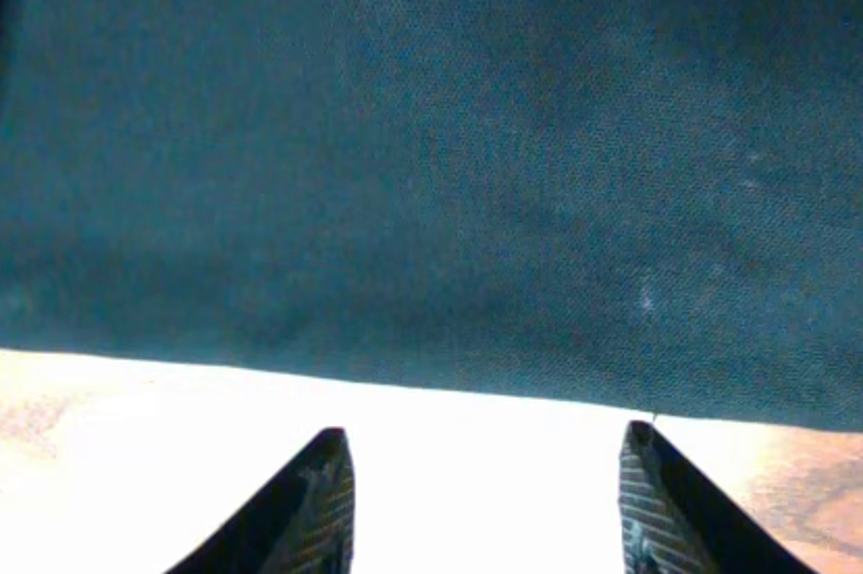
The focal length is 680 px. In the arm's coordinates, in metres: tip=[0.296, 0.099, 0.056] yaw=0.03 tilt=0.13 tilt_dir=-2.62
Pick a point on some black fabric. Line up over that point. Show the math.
Black fabric: at (662, 134)
Where the gripper would land: (519, 241)
Offset right in the picture: about 0.029 m
Offset up in the picture: about 0.028 m
Picture right, in the arm's axes = (cos(yaw), sin(yaw)) = (cos(0.03), sin(0.03)) = (1.000, 0.030)
Picture up, in the arm's axes = (-sin(yaw), cos(yaw)) = (-0.030, 1.000)
Move = offset right * picture right + offset up * picture up = 0.029 * (1.000, 0.030) + 0.028 * (-0.030, 1.000) = (0.028, 0.029) m
New position = tip + move = (0.296, 0.099) + (0.028, 0.029) = (0.324, 0.128) m
Length of the move = sqrt(0.028^2 + 0.029^2) = 0.040 m
Lined up before the move (within 0.02 m)? 0.040 >= 0.02, so no
